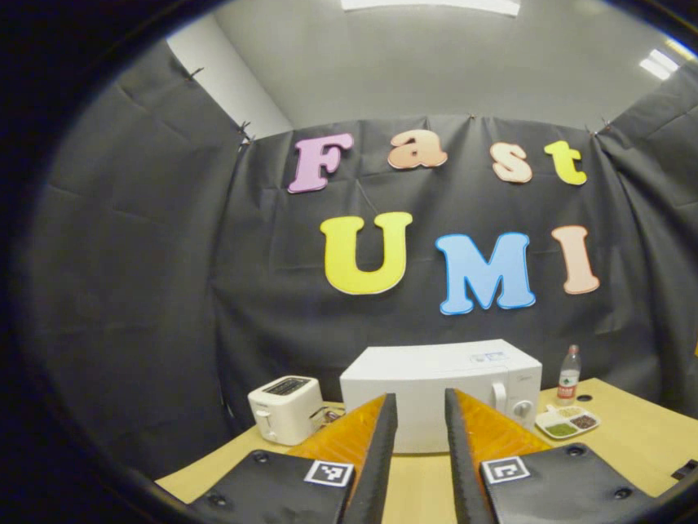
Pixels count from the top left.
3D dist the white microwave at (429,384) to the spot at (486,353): 20.6 cm
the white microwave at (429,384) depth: 44.6 cm
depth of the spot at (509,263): 82.3 cm
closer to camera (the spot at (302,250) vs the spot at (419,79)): the spot at (302,250)
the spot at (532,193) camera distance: 86.8 cm
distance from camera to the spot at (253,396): 56.0 cm
